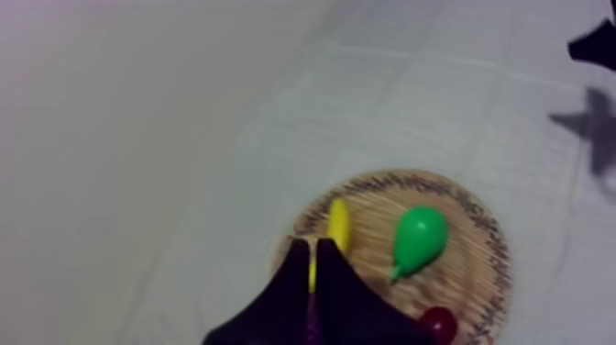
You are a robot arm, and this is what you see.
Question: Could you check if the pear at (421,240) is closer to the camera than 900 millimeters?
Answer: Yes.

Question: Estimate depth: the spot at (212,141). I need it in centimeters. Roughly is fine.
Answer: Somewhere near 66 centimeters.

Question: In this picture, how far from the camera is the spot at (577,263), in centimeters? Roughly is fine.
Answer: Roughly 35 centimeters from the viewpoint.

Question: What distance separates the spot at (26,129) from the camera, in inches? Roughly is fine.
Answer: Approximately 15 inches.

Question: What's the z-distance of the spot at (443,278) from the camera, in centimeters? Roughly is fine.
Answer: Somewhere near 42 centimeters.

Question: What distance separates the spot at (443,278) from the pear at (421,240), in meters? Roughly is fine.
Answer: Looks like 0.07 meters.

